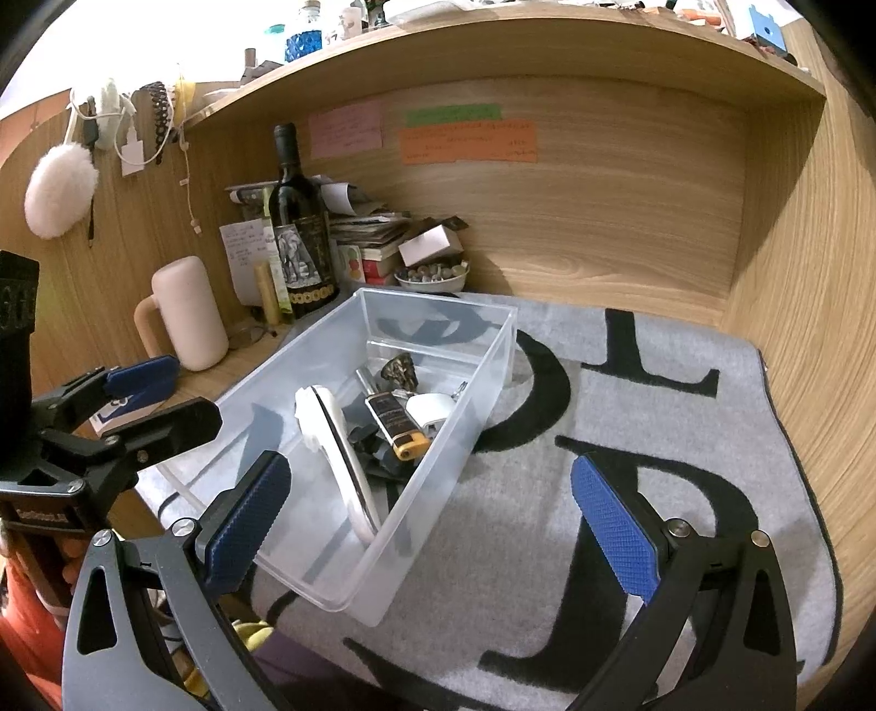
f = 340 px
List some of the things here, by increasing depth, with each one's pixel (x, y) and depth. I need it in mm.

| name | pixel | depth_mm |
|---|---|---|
| gray black blanket | [511, 602] | 150 |
| clear plastic bin | [311, 547] | 189 |
| white plastic handheld device | [322, 422] | 236 |
| white mug | [183, 295] | 343 |
| dark wine bottle | [297, 212] | 370 |
| orange sticky note | [506, 140] | 389 |
| green sticky note | [441, 115] | 397 |
| white small box | [438, 241] | 440 |
| pink sticky note | [350, 129] | 451 |
| white bowl | [456, 284] | 460 |

